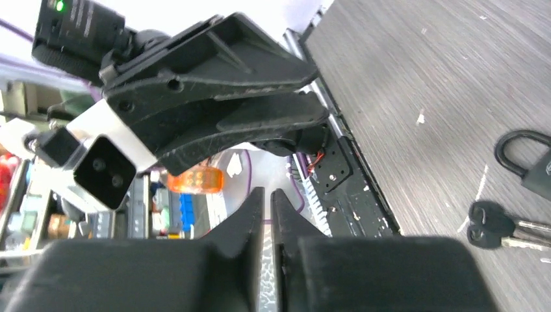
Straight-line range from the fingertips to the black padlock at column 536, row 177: 252 mm.
